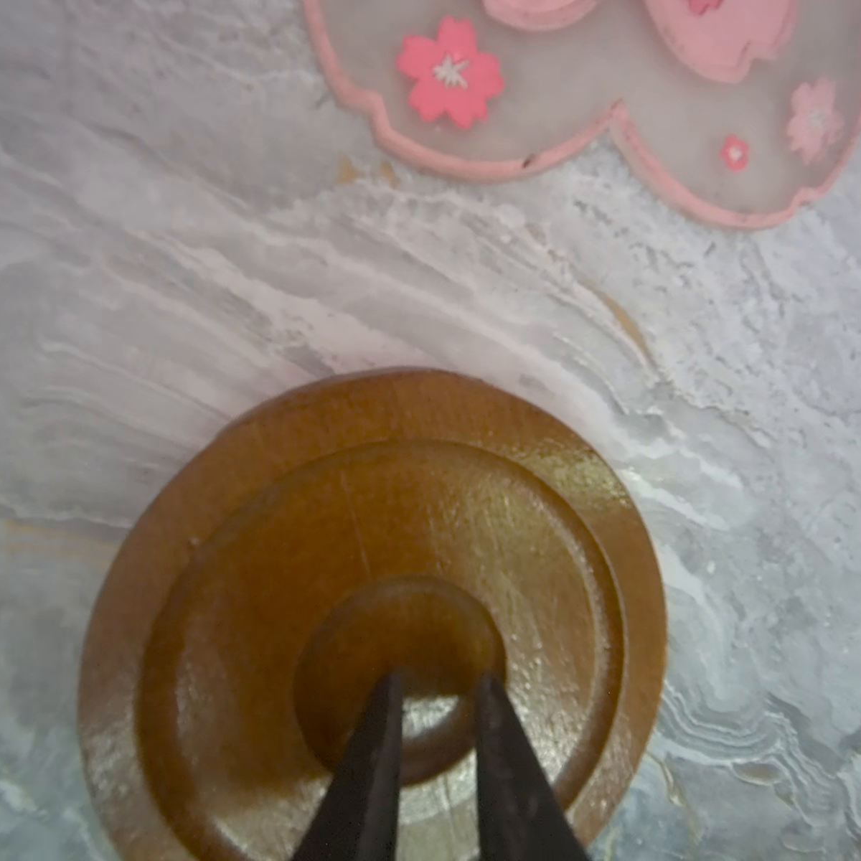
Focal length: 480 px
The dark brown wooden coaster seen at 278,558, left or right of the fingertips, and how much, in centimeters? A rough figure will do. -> left: 3
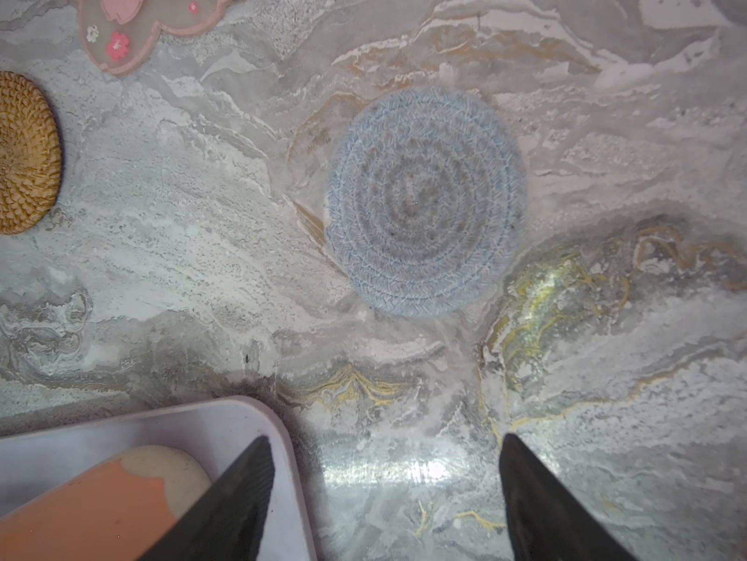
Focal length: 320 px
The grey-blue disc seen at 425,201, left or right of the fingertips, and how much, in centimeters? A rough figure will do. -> right: 2
